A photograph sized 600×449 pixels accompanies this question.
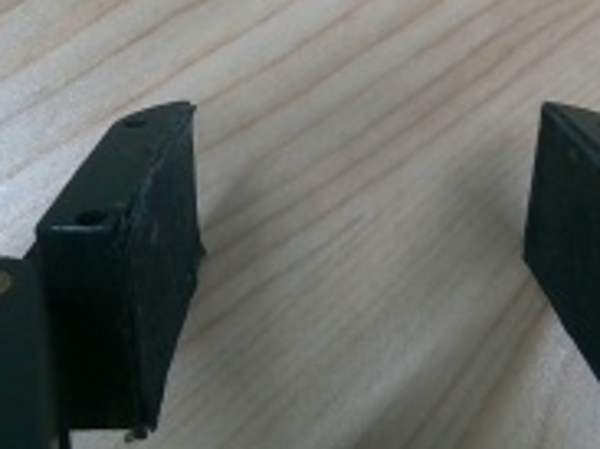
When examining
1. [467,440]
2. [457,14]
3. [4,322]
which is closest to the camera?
[4,322]

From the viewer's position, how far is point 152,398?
0.080 meters

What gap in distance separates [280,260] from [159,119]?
2.9 cm

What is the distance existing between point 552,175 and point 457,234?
2.3 cm

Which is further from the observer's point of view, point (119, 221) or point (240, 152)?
point (240, 152)

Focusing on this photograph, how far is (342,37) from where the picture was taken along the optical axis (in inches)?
4.72

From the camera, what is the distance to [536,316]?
0.105m

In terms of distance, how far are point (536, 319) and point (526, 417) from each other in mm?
14

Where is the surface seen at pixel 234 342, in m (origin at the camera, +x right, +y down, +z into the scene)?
(-0.009, 0.017, 0.105)

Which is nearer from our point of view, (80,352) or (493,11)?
(80,352)

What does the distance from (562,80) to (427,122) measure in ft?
0.080

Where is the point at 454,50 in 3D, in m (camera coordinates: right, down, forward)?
(0.026, -0.030, 0.119)

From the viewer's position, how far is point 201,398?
103 mm

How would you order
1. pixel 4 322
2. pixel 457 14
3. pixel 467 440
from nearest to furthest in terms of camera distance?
1. pixel 4 322
2. pixel 467 440
3. pixel 457 14

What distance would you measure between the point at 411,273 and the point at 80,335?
52 millimetres

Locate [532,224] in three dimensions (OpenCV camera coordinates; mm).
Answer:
(34, 0, 103)

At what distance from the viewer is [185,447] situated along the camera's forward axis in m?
0.101

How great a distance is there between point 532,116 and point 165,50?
62mm

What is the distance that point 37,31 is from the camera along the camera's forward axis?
12.1cm

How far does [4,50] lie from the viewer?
0.119 meters

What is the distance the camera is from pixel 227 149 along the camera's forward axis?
0.114 metres

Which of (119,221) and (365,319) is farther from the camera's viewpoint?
(365,319)

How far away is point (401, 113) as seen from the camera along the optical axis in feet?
0.379
